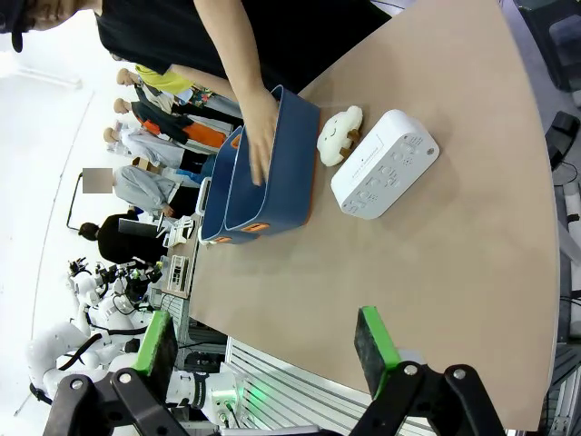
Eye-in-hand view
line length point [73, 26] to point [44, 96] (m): 1.597
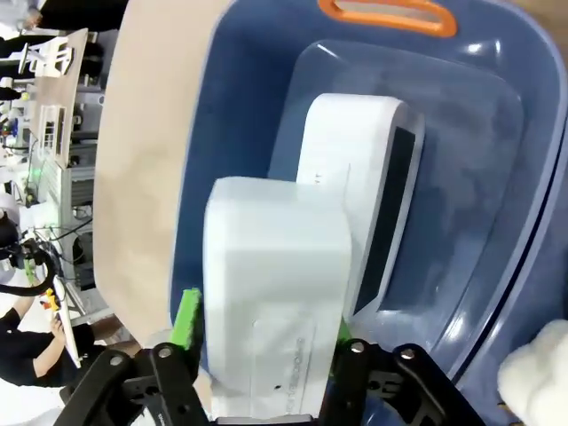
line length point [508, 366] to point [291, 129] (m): 0.238
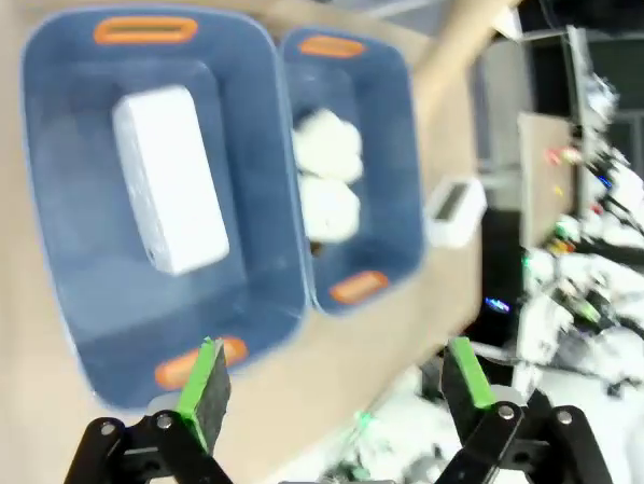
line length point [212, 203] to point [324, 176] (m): 0.157
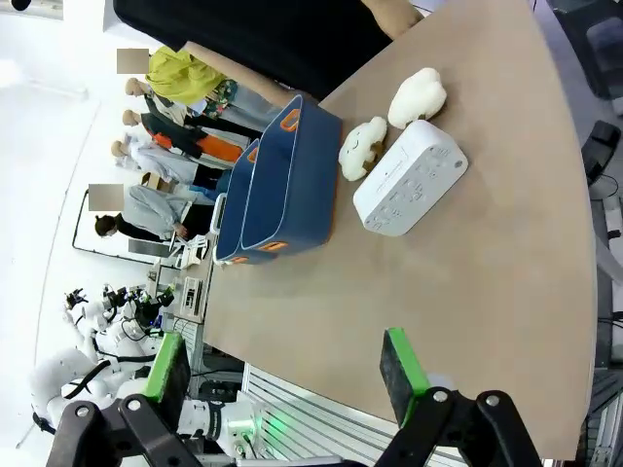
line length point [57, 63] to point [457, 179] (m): 6.240
